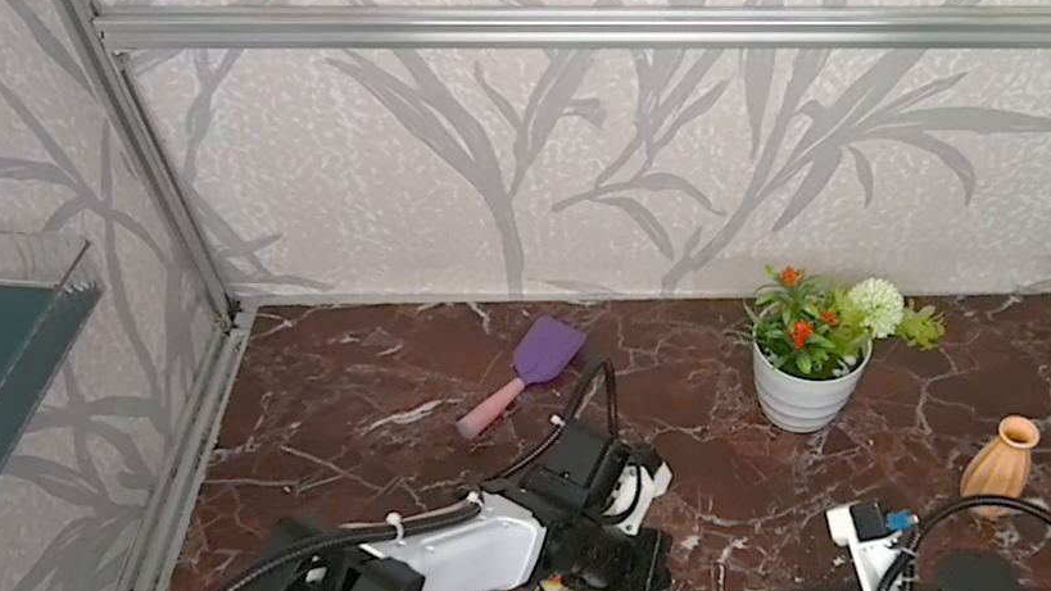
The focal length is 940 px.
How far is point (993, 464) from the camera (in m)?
0.968
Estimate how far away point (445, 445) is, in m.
1.090
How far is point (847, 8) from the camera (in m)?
0.970
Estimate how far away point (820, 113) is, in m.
1.065
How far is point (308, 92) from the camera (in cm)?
103.8
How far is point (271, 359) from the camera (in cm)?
117.4
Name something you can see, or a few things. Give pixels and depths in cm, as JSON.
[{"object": "purple pink toy spatula", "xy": [548, 346], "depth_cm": 116.3}, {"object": "white pot with flowers", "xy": [812, 348], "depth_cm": 99.4}]
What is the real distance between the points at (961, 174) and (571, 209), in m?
0.473
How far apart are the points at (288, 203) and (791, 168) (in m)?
0.613
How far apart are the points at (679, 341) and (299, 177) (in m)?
0.499
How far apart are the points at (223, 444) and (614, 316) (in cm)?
49.2
